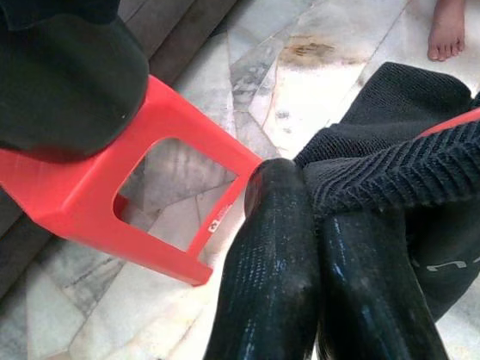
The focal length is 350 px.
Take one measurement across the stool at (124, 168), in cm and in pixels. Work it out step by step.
True size: about 27.3 cm
Opposite edges: (90, 246), (162, 83)
Apparent size = sqrt((162 - 90)^2 + (246 - 83)^2) = 178 px
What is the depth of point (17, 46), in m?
0.30
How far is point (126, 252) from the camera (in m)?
0.58
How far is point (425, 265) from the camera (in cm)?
11.8
